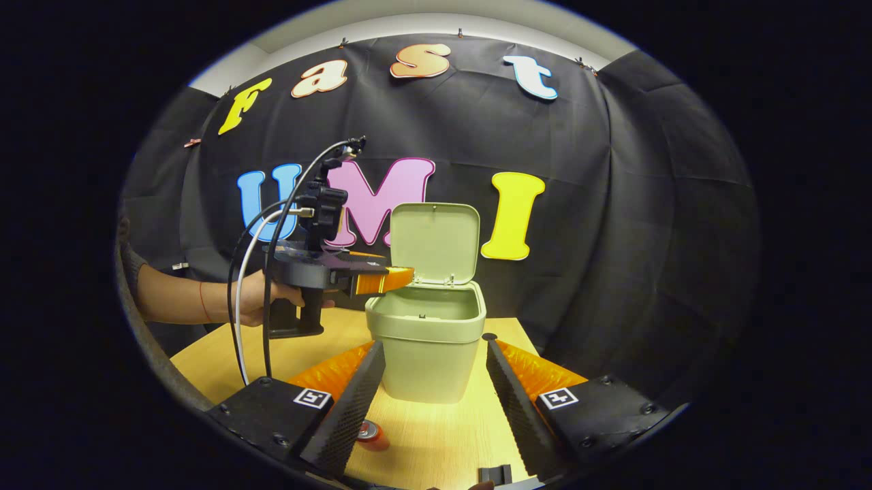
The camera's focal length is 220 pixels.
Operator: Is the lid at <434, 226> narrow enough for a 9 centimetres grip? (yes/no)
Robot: no
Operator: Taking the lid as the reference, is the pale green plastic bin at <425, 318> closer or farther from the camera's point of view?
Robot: closer
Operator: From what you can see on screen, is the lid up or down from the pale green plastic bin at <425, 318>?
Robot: up
